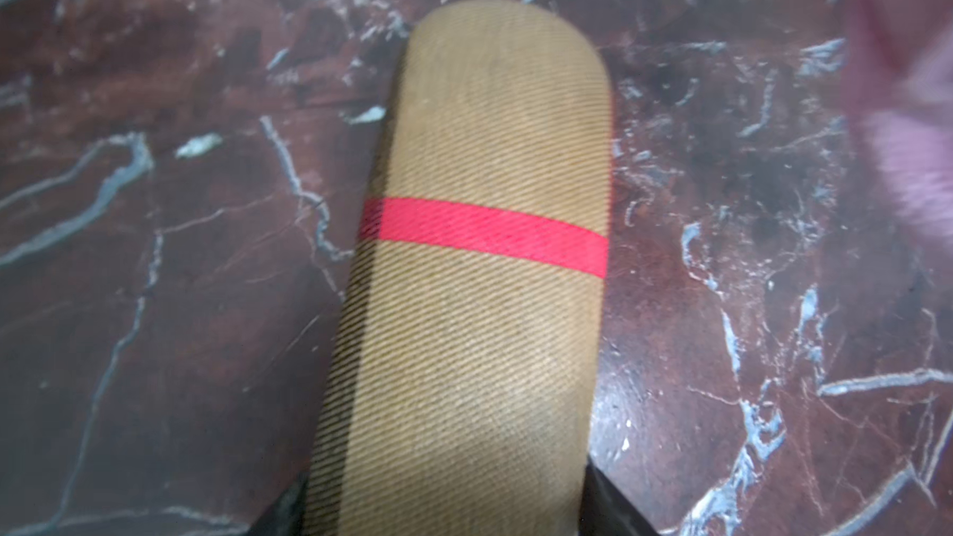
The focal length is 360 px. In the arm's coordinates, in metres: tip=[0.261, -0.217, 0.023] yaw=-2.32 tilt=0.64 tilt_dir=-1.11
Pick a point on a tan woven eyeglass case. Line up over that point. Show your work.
Tan woven eyeglass case: at (451, 451)
Where the gripper would land: (449, 480)
Error right in the image ≈ -0.007 m
Error up in the image ≈ 0.017 m
Image right, in the arm's axes = (cos(yaw), sin(yaw)) = (cos(-2.32), sin(-2.32)) = (-0.681, -0.732)
Image up, in the arm's axes = (-sin(yaw), cos(yaw)) = (0.732, -0.681)
Move = error right × image right + error up × image up = -0.007 × (-0.681, -0.732) + 0.017 × (0.732, -0.681) = (0.017, -0.006) m
Goal = tip + move = (0.261, -0.217) + (0.017, -0.006) = (0.278, -0.223) m
Length of the move = √(0.017² + (-0.006)²) = 0.018 m
Lined up already (within 0.02 m)? 0.018 < 0.02, so yes
